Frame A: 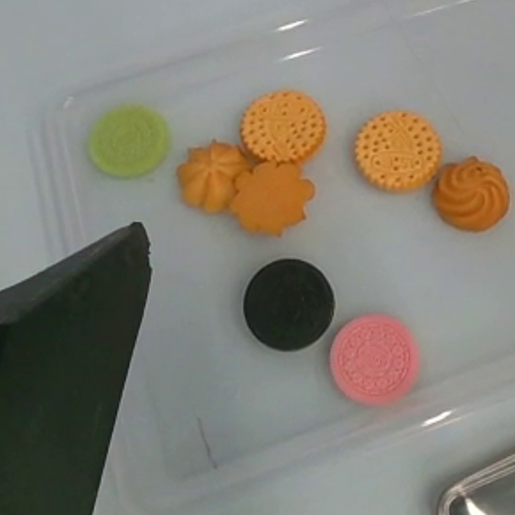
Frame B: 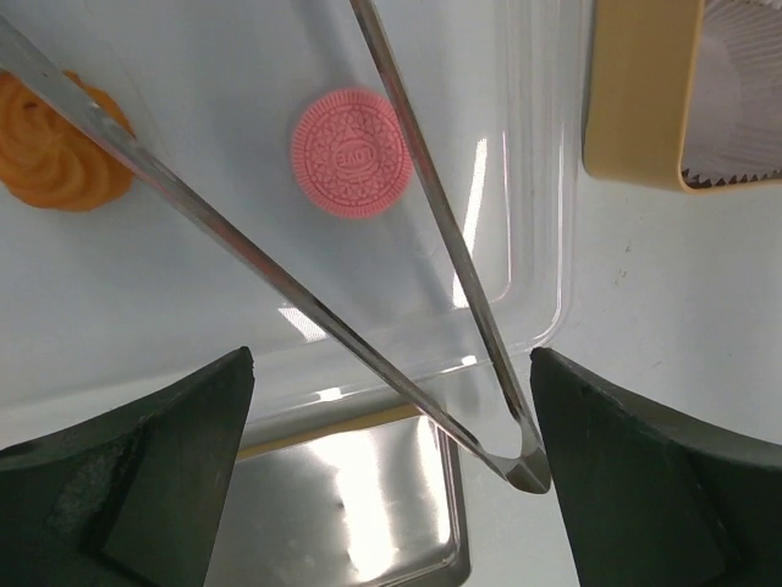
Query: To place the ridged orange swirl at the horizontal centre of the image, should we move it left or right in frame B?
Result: Right
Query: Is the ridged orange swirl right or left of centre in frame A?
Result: Right
